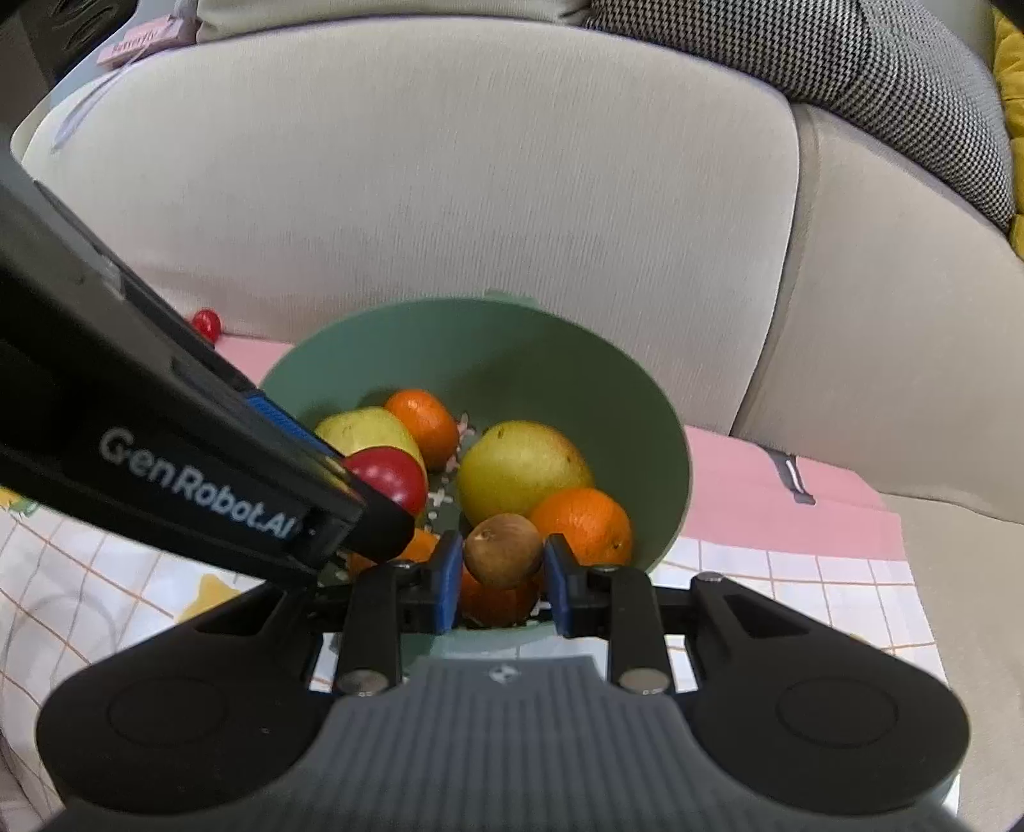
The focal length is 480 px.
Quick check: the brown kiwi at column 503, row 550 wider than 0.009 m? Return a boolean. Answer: true
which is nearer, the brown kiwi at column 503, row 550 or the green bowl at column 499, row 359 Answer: brown kiwi
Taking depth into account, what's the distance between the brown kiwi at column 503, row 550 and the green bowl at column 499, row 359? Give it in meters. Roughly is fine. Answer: 0.17
